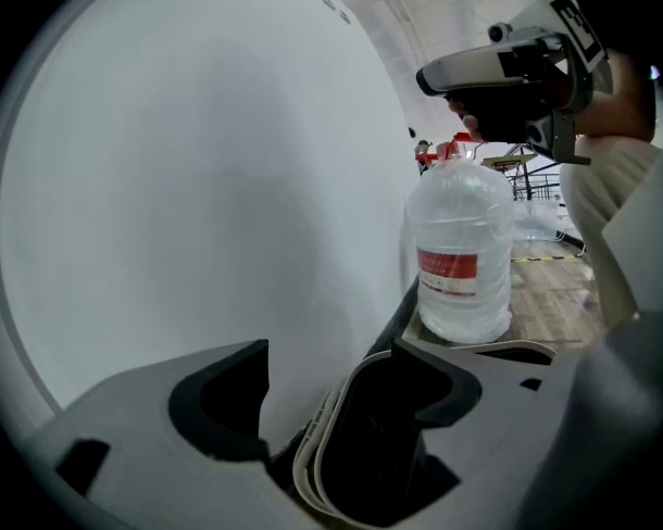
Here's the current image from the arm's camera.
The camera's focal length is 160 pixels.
Operator: Checking: how far is pixel <477, 270> from my camera right now? In cm, please.
Robot: 28.9 cm
Operator: Is pixel <357, 126> less than 44 cm from the camera? Write 1 for yes and 0 for no.
Robot: 1
Operator: How far is pixel <213, 216> from where the picture was taken? In cm, please.
Robot: 11.5 cm
Operator: Estimate depth: pixel <282, 250>. In cm, please.
Robot: 17.2 cm
Operator: Checking: how far is pixel <282, 250> from pixel <242, 173>? In cm, please.
Robot: 8.6 cm
